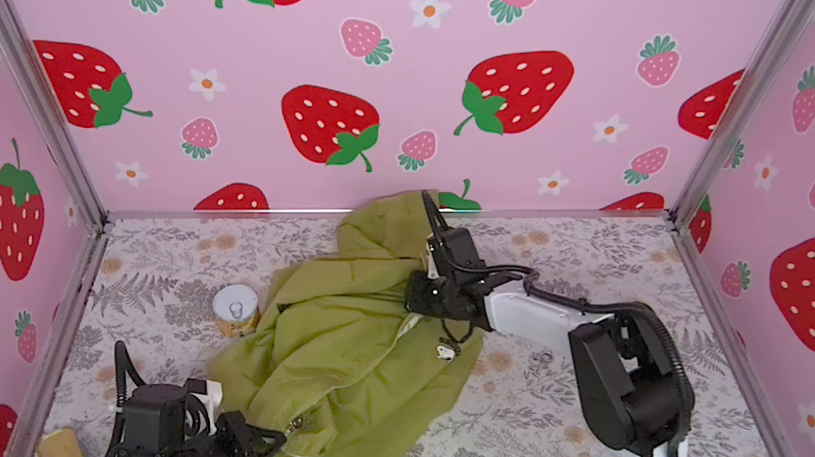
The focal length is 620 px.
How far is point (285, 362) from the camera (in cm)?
89.5
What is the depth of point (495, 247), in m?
1.194
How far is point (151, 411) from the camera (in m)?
0.627
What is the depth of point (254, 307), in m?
1.034
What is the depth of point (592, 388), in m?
0.615
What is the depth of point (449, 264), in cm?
85.1
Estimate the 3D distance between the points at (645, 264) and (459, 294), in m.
0.516
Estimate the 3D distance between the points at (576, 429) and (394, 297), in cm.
35.1
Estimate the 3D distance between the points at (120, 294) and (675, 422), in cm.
91.3
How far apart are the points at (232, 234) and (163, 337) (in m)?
0.261
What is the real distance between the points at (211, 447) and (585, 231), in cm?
85.3
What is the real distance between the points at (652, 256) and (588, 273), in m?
0.140
